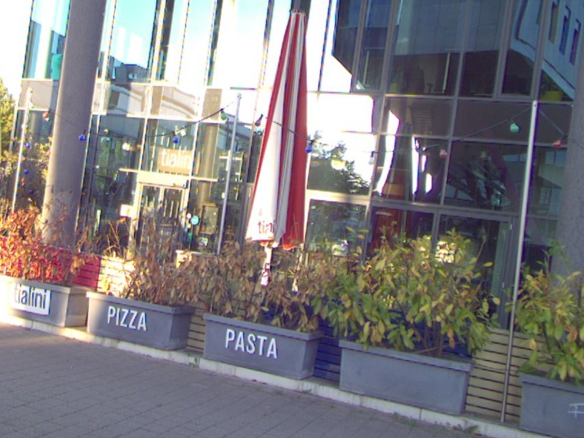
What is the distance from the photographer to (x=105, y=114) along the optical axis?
17.4 metres

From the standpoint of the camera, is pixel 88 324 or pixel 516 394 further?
pixel 88 324

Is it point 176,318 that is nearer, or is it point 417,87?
point 176,318

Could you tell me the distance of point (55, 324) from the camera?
739 centimetres

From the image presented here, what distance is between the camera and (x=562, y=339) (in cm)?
593

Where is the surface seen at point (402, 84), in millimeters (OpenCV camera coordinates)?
(2122, -2610, 15543)

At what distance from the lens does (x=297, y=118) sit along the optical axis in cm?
1088

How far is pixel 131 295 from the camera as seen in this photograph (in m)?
7.58

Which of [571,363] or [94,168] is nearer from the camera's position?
[571,363]

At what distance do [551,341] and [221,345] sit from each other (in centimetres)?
268

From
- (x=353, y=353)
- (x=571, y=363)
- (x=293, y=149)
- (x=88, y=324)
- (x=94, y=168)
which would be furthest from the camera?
(x=94, y=168)

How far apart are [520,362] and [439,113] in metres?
9.10

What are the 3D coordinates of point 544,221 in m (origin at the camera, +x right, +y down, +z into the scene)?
(4.41, 0.05, 14.51)

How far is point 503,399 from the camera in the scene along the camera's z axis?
662 centimetres

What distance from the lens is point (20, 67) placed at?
60.0ft

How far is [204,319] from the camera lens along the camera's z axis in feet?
24.3

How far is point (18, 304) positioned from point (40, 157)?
558cm

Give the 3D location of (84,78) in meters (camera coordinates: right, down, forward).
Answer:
(-3.33, -2.20, 11.42)

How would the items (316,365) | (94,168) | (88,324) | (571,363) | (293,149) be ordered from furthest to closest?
(94,168)
(293,149)
(88,324)
(316,365)
(571,363)

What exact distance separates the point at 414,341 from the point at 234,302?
171cm

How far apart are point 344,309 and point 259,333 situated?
810 mm

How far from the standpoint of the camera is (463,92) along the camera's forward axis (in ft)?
49.3

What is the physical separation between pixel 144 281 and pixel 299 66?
16.1 feet
